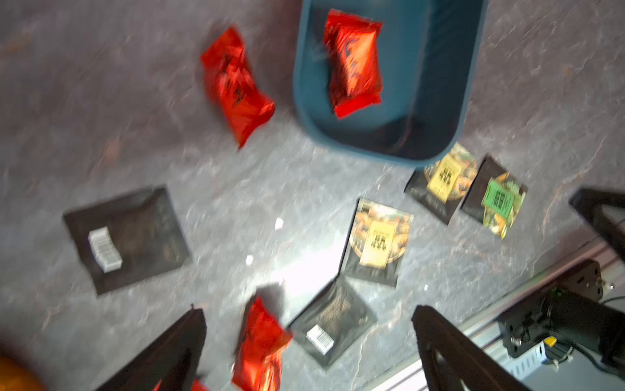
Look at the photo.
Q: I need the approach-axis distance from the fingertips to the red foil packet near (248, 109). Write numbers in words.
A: Thirteen centimetres.
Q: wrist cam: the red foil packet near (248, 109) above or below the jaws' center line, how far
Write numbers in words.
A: Up by six centimetres.
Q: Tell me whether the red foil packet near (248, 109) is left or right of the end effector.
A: Left.
